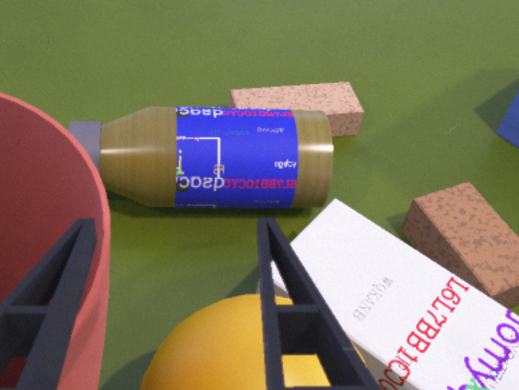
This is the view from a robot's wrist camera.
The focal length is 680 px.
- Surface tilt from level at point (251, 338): 12°
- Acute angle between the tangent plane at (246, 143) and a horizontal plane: 28°
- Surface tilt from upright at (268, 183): 16°
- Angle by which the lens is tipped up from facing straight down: 42°
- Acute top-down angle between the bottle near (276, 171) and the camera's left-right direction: 6°
